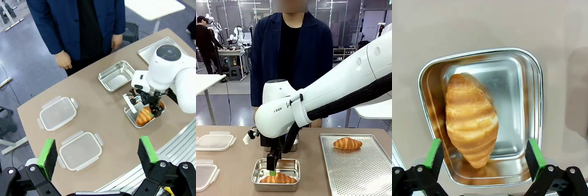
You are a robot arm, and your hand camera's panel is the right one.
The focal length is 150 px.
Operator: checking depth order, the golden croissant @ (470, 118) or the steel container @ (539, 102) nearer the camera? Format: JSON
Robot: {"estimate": "steel container"}
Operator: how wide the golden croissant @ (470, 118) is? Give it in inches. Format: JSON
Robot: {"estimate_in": 2.6}
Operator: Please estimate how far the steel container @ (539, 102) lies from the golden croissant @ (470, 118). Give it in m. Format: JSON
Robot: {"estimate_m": 0.079}
